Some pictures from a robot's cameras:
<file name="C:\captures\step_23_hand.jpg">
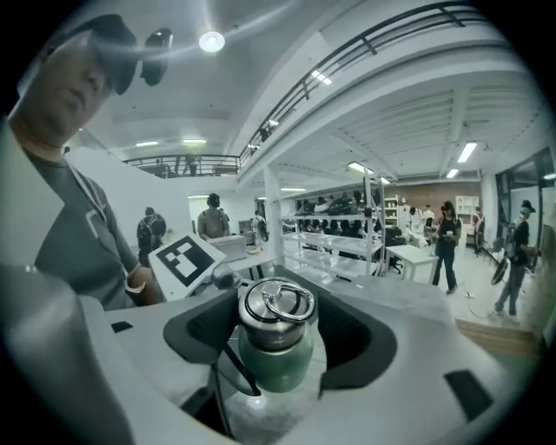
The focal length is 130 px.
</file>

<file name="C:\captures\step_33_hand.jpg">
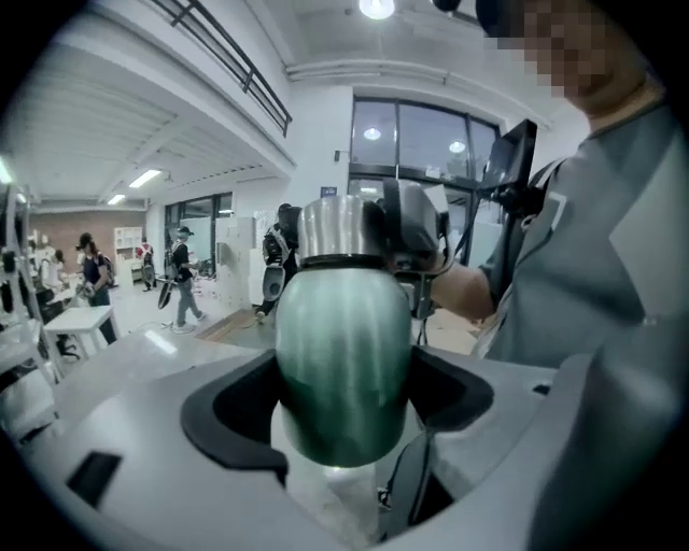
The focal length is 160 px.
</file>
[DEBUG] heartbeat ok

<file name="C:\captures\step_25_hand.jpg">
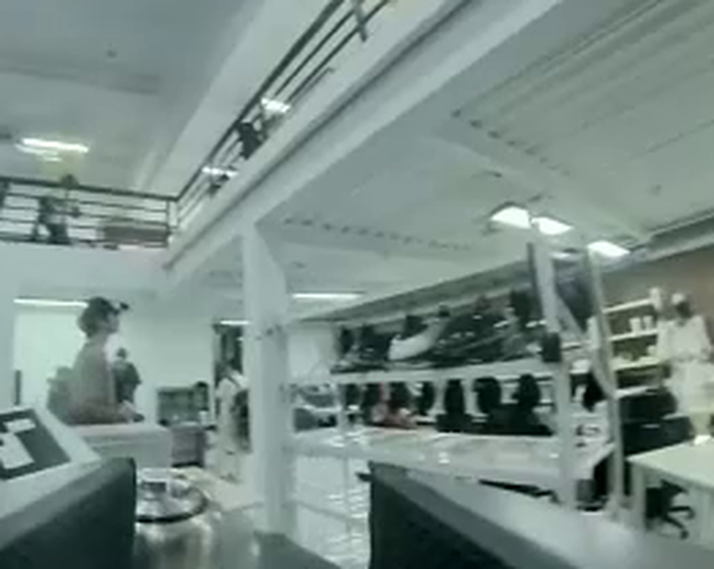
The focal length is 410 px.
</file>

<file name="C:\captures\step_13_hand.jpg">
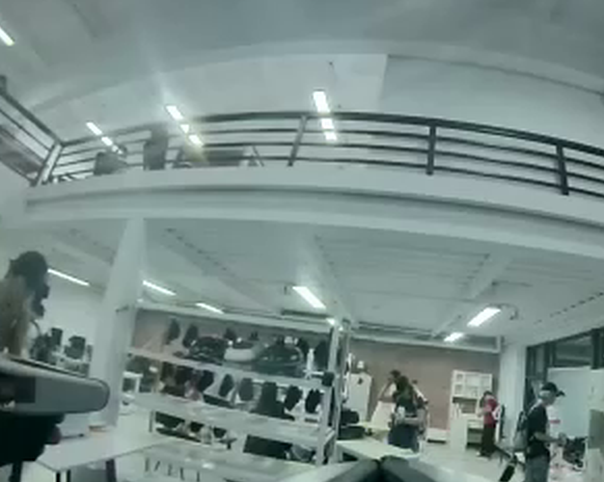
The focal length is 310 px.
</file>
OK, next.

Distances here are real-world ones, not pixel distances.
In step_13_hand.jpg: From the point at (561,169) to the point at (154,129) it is 4.58 m.
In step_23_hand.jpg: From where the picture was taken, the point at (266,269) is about 3.07 m away.
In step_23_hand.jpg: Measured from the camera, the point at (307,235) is 2.65 m away.
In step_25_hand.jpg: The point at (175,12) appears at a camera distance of 3.74 m.
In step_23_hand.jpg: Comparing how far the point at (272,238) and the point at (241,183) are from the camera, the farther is the point at (241,183).
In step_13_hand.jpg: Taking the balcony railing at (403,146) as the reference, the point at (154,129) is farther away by 1.09 m.
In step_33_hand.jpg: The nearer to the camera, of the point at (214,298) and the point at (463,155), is the point at (463,155).
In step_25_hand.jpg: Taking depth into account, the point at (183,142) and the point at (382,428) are 5.64 m apart.
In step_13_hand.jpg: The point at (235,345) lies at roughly 2.57 m from the camera.
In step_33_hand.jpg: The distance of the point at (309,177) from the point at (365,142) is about 1.39 m.
